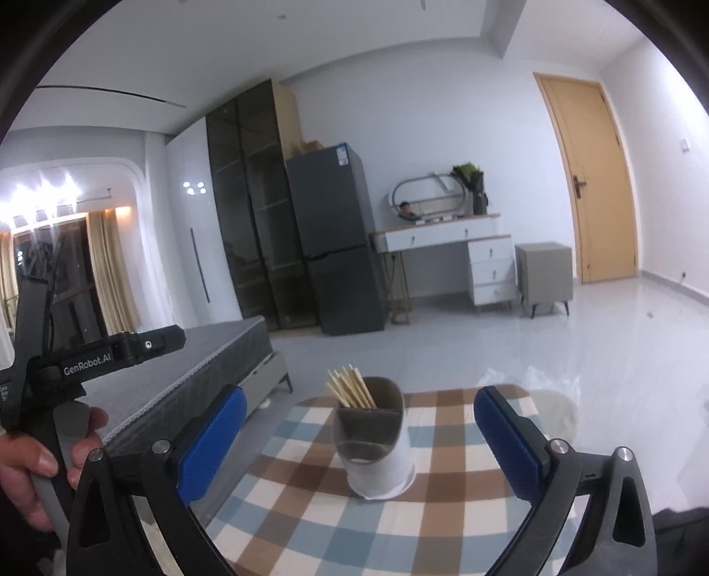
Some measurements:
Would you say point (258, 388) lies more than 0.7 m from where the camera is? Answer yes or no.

Yes

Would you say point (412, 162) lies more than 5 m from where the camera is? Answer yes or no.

No

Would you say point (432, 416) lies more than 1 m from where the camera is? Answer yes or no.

No

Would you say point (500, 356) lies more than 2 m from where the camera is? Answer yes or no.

No

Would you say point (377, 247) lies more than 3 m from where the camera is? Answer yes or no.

No

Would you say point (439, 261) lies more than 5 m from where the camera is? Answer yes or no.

No

